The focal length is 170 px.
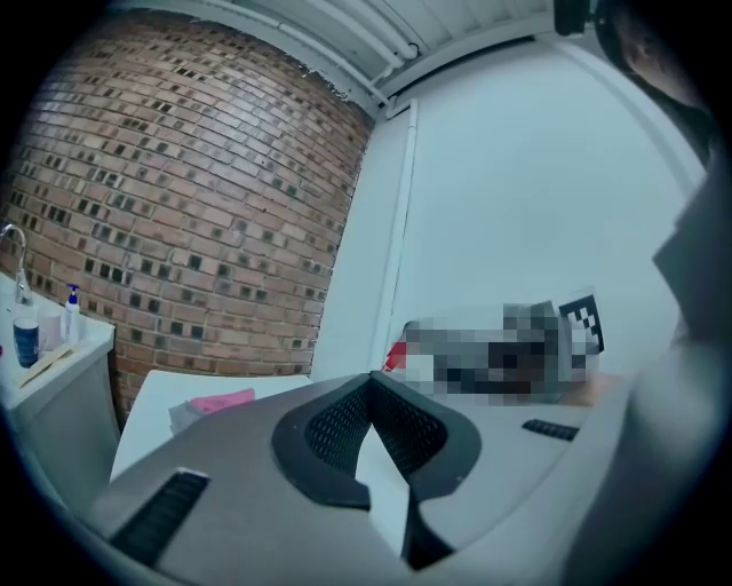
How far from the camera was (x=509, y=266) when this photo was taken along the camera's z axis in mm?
347

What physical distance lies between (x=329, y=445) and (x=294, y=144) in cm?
105.2

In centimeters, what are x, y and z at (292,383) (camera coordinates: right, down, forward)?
(-30.4, 37.0, 61.4)

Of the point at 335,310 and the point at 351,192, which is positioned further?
the point at 351,192

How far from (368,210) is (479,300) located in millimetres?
635

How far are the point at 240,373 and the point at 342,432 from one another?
2.495ft

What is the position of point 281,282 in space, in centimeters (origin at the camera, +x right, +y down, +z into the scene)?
(-36.9, -4.3, 69.6)

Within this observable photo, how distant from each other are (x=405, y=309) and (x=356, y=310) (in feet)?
0.718

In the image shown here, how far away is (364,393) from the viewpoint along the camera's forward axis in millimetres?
94

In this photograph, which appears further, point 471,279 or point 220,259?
point 220,259

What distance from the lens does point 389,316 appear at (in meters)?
0.538

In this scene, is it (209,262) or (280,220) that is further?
(280,220)

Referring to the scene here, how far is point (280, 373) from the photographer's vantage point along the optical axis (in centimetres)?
69.6

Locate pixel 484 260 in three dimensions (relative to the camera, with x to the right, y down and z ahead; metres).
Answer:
(0.301, -0.082, 0.393)

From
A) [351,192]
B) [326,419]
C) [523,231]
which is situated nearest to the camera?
[326,419]

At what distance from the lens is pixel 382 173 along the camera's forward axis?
2.571 ft

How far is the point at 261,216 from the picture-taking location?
0.611m

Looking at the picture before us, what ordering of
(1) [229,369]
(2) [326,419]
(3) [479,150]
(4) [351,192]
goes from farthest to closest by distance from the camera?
(4) [351,192] > (1) [229,369] > (3) [479,150] > (2) [326,419]

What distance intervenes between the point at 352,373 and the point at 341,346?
0.414 ft

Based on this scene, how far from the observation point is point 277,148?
0.605 meters

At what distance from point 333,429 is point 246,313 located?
27.69 inches

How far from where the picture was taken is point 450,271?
17.81 inches

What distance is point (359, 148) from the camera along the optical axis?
0.940 m
